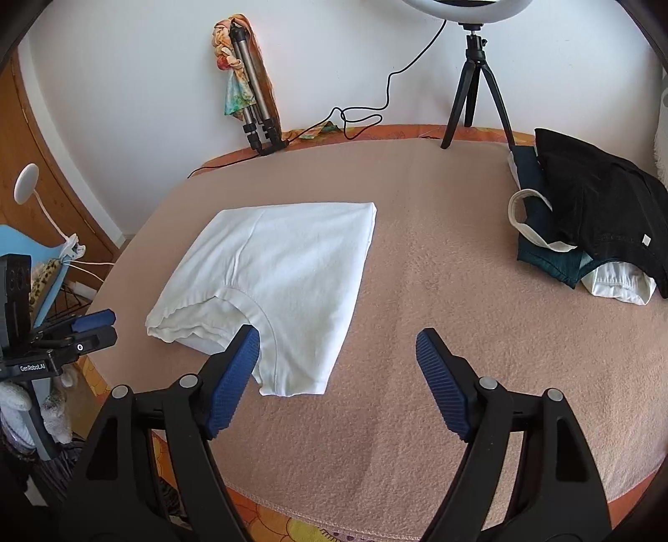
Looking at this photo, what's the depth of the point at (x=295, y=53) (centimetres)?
Estimated at 40.4 centimetres.

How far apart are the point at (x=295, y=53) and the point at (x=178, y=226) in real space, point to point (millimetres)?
430 millimetres or so.

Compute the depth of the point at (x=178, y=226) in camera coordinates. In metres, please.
0.425 metres from the camera.

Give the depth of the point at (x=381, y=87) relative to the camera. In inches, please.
Around 17.1 inches.

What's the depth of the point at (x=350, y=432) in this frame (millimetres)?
The camera is 162 millimetres from the point at (x=350, y=432).

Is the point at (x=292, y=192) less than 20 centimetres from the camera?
No.

